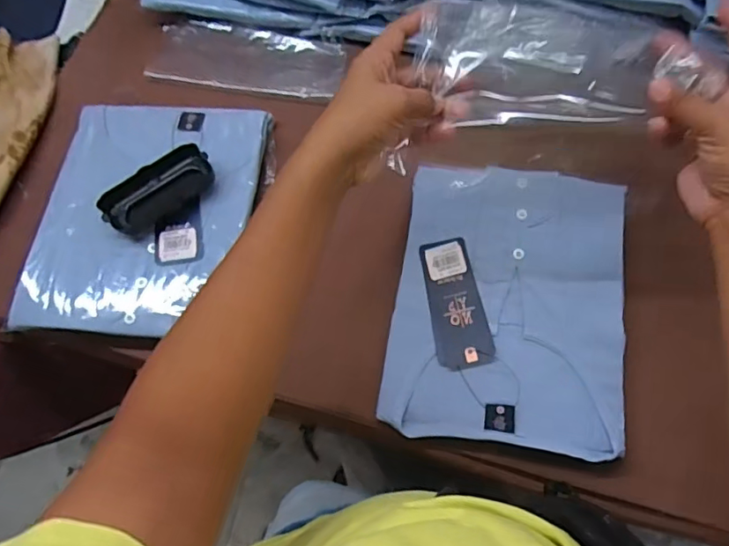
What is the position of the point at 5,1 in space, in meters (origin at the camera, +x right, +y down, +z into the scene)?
(-0.588, -0.448, 0.904)

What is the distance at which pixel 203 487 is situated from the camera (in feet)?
0.926

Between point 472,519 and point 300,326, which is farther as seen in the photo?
point 300,326

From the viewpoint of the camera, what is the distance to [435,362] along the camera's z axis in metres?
0.476

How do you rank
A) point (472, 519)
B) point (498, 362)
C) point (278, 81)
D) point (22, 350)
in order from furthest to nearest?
point (278, 81) > point (22, 350) > point (498, 362) > point (472, 519)

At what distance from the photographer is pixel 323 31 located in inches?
25.10

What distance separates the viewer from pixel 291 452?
4.352 ft

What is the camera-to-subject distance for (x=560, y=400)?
444 millimetres

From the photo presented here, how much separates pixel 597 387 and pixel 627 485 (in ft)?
0.299

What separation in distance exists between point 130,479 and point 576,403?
0.346m

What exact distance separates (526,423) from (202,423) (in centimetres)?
27.9

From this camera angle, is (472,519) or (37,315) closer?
(472,519)

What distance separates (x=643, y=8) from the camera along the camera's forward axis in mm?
527

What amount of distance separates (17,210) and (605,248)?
2.099ft

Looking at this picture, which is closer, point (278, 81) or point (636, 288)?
point (636, 288)

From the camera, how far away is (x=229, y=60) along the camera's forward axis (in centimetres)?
66.4

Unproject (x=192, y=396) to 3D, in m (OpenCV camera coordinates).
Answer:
(-0.091, 0.066, 0.288)

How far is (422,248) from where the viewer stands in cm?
51.7

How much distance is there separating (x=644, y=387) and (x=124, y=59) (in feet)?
2.307

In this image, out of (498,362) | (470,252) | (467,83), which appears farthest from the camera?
(470,252)

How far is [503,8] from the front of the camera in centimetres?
53.8

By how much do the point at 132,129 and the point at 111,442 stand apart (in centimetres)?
41.9

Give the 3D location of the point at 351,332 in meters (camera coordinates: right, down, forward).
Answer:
(-0.012, 0.059, 0.523)
